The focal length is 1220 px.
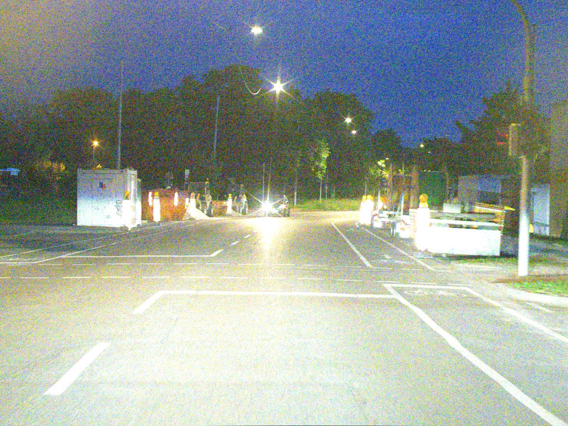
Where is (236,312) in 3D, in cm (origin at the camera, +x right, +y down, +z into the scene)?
(-57, 119, 1470)

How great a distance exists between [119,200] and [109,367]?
43.5 metres

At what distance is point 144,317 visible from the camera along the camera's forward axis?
45.6ft

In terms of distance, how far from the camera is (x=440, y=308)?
1562 cm

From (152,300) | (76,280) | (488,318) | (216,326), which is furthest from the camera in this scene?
(76,280)

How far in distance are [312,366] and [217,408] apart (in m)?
2.10

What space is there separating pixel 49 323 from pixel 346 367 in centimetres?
425

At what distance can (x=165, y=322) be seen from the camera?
44.2 ft

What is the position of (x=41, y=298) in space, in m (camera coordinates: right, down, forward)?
(-3.22, 1.13, 16.22)

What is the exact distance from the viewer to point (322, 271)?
21643 mm

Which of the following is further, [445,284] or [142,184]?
[142,184]

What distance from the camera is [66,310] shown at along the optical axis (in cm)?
1470

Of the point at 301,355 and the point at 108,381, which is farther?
the point at 301,355

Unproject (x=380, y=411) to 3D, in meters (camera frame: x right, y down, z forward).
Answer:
(0.66, 1.35, 8.32)

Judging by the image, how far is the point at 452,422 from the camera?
26.3 feet

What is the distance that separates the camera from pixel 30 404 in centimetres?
859

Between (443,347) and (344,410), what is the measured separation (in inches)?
145

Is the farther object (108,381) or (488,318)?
(488,318)

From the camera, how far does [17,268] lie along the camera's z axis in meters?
22.3

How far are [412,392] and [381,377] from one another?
0.73 meters

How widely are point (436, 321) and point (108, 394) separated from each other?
615 cm

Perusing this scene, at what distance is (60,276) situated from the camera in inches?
789

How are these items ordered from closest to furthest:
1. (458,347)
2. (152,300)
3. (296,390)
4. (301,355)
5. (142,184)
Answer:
(296,390)
(301,355)
(458,347)
(152,300)
(142,184)
